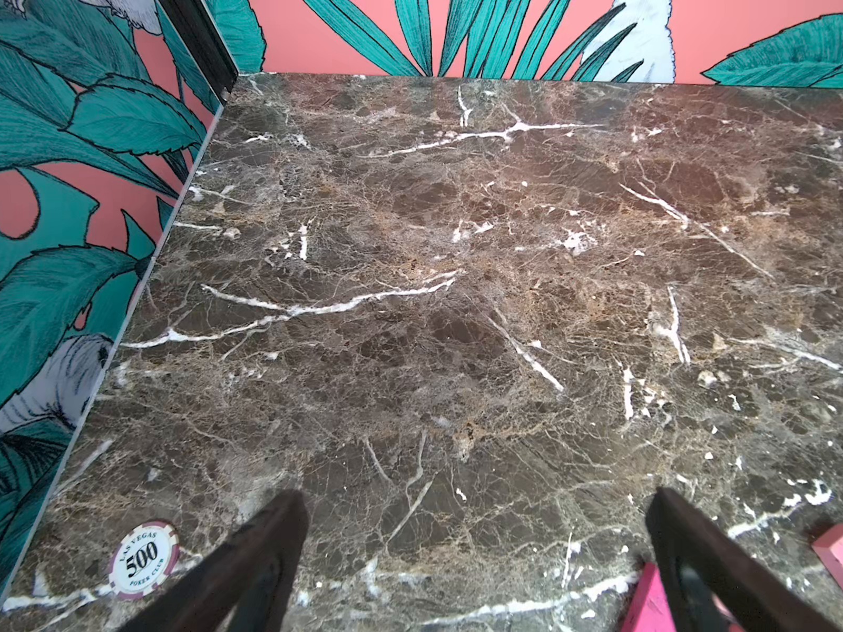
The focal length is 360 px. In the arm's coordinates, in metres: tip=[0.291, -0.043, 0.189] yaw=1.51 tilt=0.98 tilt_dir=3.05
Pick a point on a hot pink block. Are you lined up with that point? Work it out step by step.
Hot pink block: pixel (650, 598)
Where the gripper would land, going straight down: (464, 512)
Gap right in the image ~ 0.115 m
Gap up in the image ~ -0.044 m
Image right, in the arm's axes = (cos(yaw), sin(yaw)) = (cos(1.51), sin(1.51)) = (0.061, 0.998)
Image up, in the arm's axes = (-sin(yaw), cos(yaw)) = (-0.998, 0.061)
Move = gap right * image right + gap up * image up = 0.115 * (0.061, 0.998) + (-0.044) * (-0.998, 0.061) = (0.051, 0.112) m
Target = tip + move = (0.291, -0.043) + (0.051, 0.112) = (0.342, 0.069) m
Length of the move = sqrt(0.051**2 + 0.112**2) = 0.123 m
Lined up (within 0.02 m)? 0.123 >= 0.02, so no
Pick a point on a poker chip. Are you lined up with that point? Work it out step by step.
Poker chip: pixel (144, 560)
Where the gripper would land, going straight down: (464, 512)
Gap right in the image ~ -0.207 m
Gap up in the image ~ -0.026 m
Image right, in the arm's axes = (cos(yaw), sin(yaw)) = (cos(1.51), sin(1.51)) = (0.061, 0.998)
Image up, in the arm's axes = (-sin(yaw), cos(yaw)) = (-0.998, 0.061)
Move = gap right * image right + gap up * image up = -0.207 * (0.061, 0.998) + (-0.026) * (-0.998, 0.061) = (0.013, -0.208) m
Target = tip + move = (0.291, -0.043) + (0.013, -0.208) = (0.304, -0.251) m
Length of the move = sqrt(0.013**2 + (-0.208)**2) = 0.208 m
Lined up (within 0.02 m)? 0.208 >= 0.02, so no
